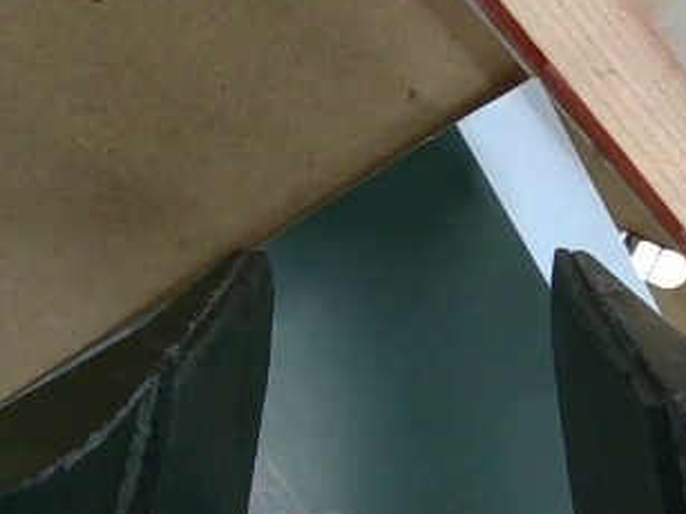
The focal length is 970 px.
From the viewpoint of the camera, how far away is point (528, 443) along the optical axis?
194 millimetres

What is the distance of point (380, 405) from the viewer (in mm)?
185

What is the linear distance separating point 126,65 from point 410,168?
0.168 ft

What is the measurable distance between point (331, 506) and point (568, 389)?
70mm

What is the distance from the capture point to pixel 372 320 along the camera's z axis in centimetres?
17.8

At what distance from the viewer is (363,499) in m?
0.191

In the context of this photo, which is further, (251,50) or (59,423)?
(251,50)

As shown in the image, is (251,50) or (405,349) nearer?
(251,50)

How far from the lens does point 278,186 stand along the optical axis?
16.8cm

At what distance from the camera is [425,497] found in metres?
0.193

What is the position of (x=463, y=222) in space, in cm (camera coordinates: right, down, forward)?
(2.2, -0.7, 17.5)

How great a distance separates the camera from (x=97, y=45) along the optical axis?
0.508 feet

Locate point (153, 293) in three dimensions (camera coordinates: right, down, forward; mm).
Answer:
(-32, 6, 170)

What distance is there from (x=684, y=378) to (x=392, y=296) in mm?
87

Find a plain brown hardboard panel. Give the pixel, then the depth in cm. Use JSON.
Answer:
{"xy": [5, 175], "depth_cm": 15.9}

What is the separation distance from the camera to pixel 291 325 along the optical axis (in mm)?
176

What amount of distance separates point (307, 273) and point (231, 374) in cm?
5.6

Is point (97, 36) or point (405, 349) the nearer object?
point (97, 36)
